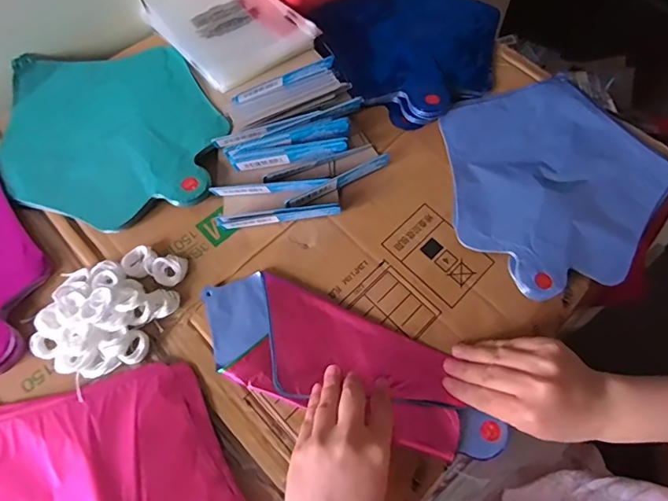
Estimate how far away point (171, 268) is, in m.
0.410
